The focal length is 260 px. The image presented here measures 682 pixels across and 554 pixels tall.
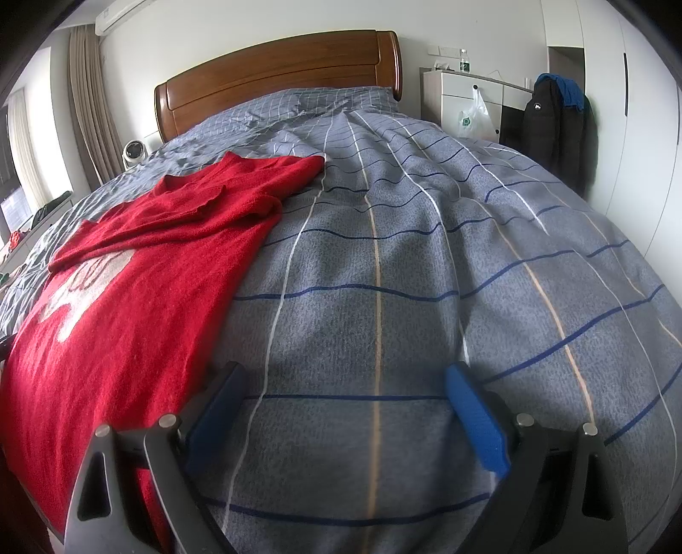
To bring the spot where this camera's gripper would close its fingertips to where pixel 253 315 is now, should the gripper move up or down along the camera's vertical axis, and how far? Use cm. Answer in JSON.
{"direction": "up", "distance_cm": 2.6}

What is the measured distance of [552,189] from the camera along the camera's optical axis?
0.174 m

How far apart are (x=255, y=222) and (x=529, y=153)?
5.339ft

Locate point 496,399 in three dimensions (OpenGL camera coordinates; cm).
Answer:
(5.0, -3.6, -7.1)

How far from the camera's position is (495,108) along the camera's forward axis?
1042 mm

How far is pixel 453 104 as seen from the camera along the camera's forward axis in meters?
1.071

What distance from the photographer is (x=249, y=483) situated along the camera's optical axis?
0.064 metres

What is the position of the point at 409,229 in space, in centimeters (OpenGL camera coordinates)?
(4.2, 4.0, -16.0)

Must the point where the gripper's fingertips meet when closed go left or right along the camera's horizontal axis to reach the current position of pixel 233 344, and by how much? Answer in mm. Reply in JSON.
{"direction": "left", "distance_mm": 48}

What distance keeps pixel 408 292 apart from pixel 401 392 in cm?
5.0

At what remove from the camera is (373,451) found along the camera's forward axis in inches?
2.85

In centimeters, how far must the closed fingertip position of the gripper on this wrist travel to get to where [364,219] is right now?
10.2

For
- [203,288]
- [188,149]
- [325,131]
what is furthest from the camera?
[188,149]

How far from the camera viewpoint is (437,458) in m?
0.071

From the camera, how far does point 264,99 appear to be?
109.6 cm

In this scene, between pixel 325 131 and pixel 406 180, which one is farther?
pixel 325 131

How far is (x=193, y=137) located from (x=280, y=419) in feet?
5.129

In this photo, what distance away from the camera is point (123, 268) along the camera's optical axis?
0.156 metres

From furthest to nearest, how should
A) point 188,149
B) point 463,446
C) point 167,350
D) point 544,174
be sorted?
point 188,149
point 544,174
point 167,350
point 463,446

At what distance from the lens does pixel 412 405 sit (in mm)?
84

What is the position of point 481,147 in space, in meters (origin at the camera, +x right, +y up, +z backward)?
(0.190, 0.198, -0.286)

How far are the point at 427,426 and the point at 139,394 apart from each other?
117mm

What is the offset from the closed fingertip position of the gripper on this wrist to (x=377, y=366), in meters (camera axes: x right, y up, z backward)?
(0.011, 0.009, 0.036)

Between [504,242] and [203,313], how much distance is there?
17.0 centimetres

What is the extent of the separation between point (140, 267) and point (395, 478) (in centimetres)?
20.4

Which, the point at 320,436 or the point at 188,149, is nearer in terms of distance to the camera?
the point at 320,436

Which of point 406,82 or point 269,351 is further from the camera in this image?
point 406,82
